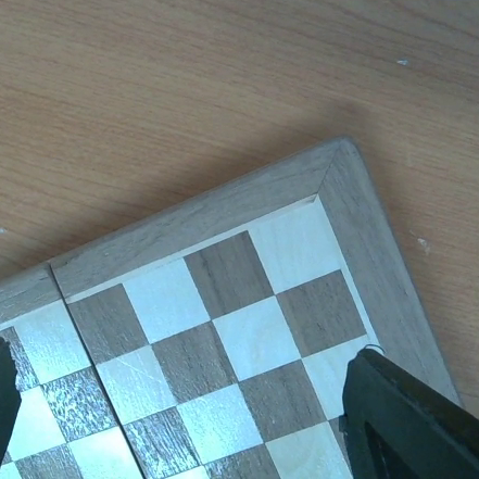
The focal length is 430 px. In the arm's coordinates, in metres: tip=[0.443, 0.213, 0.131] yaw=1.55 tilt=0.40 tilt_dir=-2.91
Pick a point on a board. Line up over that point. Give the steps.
Board: pixel (184, 345)
Spot straight below the gripper: (205, 281)
Error right in the picture: about -0.009 m
Error up in the picture: about -0.029 m
Picture right, in the arm's axes = (cos(yaw), sin(yaw)) = (cos(1.55), sin(1.55)) = (0.021, 1.000)
Picture up, in the arm's axes = (-sin(yaw), cos(yaw)) = (-1.000, 0.021)
Move = error right * picture right + error up * picture up = -0.009 * (0.021, 1.000) + (-0.029) * (-1.000, 0.021) = (0.029, -0.010) m
New position = tip + move = (0.443, 0.213) + (0.029, -0.010) = (0.472, 0.203) m
Distance to move = sqrt(0.029^2 + (-0.010)^2) = 0.031 m
Lined up to begin with (within 0.02 m)? 0.031 >= 0.02, so no
